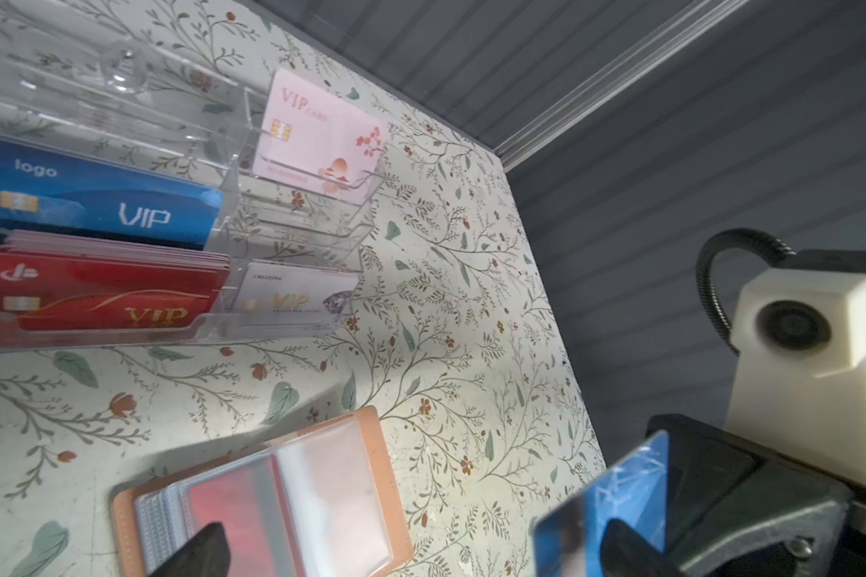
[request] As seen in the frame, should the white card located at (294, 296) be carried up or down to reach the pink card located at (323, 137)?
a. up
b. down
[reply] a. up
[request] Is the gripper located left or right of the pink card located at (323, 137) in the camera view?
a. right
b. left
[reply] a. right
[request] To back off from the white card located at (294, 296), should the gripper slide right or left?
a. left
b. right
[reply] b. right
